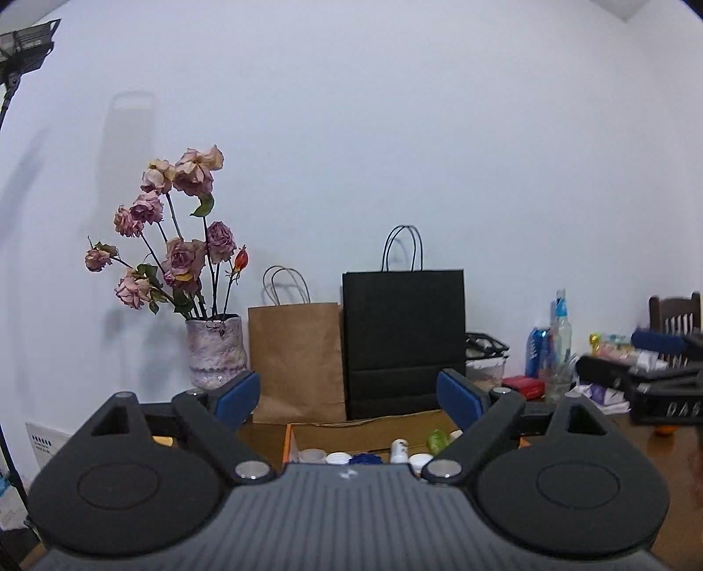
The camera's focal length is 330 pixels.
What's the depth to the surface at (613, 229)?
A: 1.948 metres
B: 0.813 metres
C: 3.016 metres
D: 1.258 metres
B: 0.813 metres
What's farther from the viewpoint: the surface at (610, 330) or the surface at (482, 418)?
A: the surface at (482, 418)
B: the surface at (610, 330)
B: the surface at (610, 330)
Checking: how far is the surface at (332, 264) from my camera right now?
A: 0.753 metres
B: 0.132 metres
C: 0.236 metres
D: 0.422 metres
A: 0.753 metres
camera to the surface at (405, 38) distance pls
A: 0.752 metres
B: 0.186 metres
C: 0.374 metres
A: 0.752 metres
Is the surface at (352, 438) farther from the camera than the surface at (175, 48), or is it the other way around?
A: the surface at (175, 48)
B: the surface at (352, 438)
A: the surface at (175, 48)
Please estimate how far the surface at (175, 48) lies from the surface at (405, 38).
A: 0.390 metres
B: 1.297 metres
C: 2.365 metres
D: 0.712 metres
D: 0.712 metres
